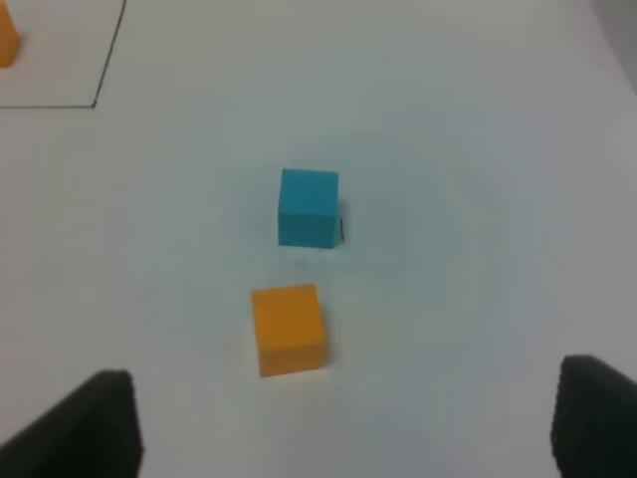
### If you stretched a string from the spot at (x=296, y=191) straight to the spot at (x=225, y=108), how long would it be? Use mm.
145mm

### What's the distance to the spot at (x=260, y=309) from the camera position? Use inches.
14.5in

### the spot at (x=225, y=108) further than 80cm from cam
Nope

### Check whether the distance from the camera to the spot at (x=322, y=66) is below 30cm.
Nope

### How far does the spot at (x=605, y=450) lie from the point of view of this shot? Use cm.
10.0cm

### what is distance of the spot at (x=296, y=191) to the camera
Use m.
0.421m

